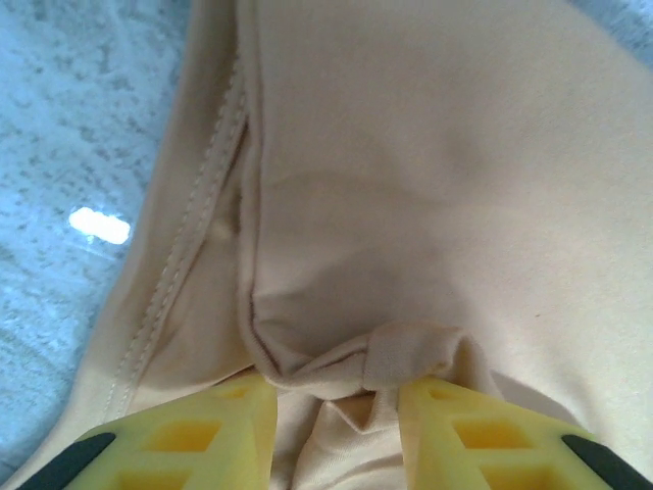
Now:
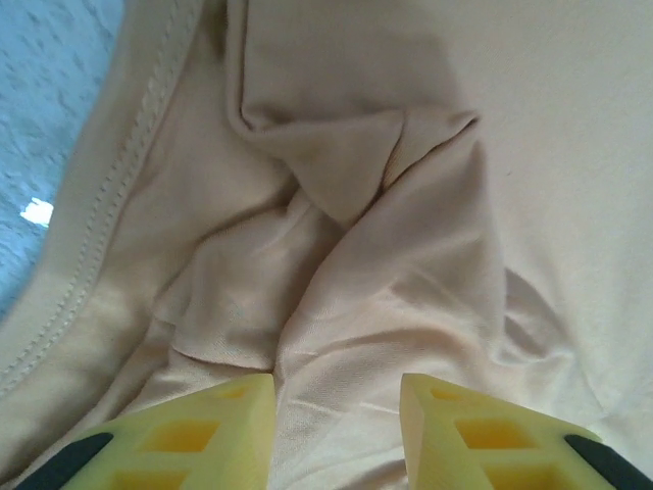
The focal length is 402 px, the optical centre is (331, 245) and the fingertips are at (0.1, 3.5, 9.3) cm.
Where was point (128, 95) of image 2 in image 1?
[147, 270]
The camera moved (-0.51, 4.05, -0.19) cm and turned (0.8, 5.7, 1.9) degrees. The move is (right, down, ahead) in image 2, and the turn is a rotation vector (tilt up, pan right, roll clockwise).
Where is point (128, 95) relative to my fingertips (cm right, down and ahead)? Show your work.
Match in image 1: (147, 270)
Lens distortion: small
Corrected for the turn = (147, 270) rotated by (-0.8, -5.7, -1.9) degrees = (97, 284)
Shift in y = 284 − 95 = 189 px
Pixels from centre = 284 − 245 = 39 px
Depth = (focal length × move down − pixels from centre × move ahead) ÷ shift = (402 × 4.05 − 39 × (-0.19)) ÷ 189 = (1628.1 − (-7.41)) ÷ 189 = 1635.51 ÷ 189 = 8.7 cm
Right of the camera = (x − centre x) × depth ÷ focal length = (128 − 331) × 8.7 ÷ 402 = -4.4 cm
Down from the camera = (y − centre y) × depth ÷ focal length = (95 − 245) × 8.7 ÷ 402 = -3.2 cm
Offset = (right, down, depth) − fingertips = (-4.4, -3.2, 8.7) − (0.1, 3.5, 9.3) = (-4.5, -6.7, -0.6) cm
Between the fingers? no
